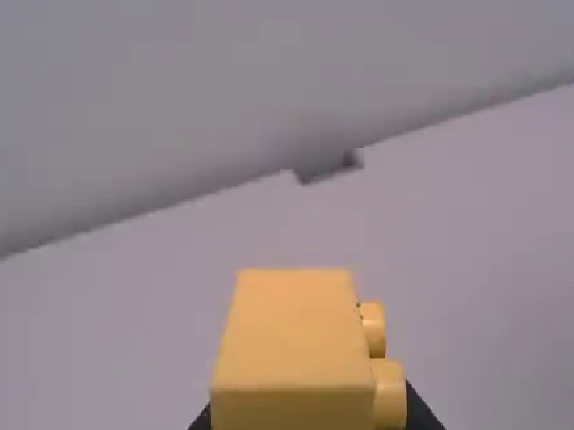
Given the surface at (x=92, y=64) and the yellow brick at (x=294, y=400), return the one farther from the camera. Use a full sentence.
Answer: Of the surface at (x=92, y=64) and the yellow brick at (x=294, y=400), the more remote from the camera is the surface at (x=92, y=64).
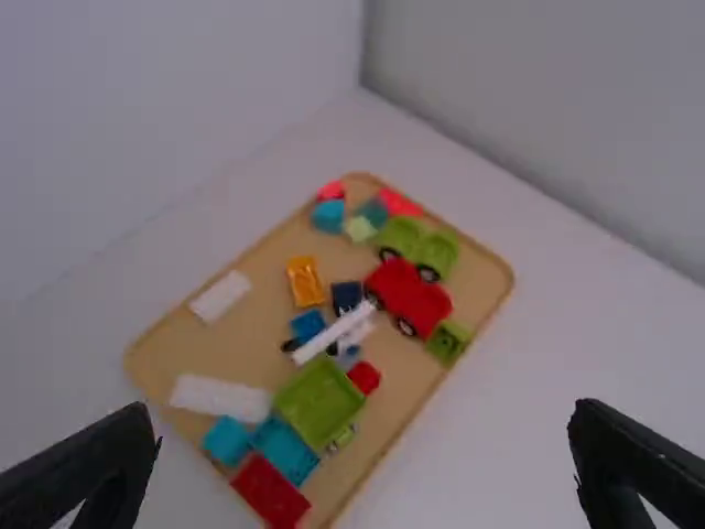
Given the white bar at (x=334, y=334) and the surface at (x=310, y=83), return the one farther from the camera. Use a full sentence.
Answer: Of the white bar at (x=334, y=334) and the surface at (x=310, y=83), the more remote from the camera is the surface at (x=310, y=83).
